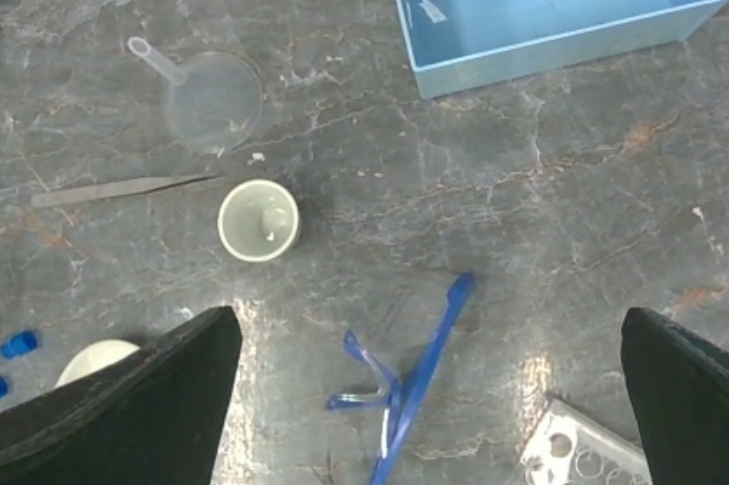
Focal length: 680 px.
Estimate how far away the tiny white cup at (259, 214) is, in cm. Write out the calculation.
Physical span ≈ 4.6 cm
Endpoints: (259, 179), (259, 261)
Span in pixels = 261 - 179 = 82 px
Distance from the camera = focal length × physical span / span in pixels = 680 × 4.6 / 82 = 38.1 cm
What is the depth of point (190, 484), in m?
0.121
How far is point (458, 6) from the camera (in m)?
0.417
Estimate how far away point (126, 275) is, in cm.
41.4
